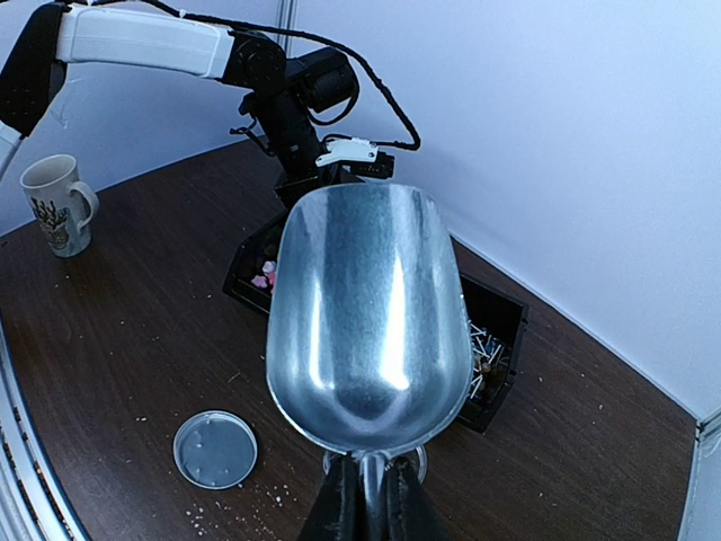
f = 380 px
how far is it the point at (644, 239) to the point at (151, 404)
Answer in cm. 70.2 centimeters
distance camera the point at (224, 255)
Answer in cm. 55.1 centimeters
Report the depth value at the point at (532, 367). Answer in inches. 19.9 inches
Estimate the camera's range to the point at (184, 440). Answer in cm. 34.1 centimeters
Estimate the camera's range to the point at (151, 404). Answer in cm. 36.1 centimeters
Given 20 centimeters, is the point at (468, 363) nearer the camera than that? Yes
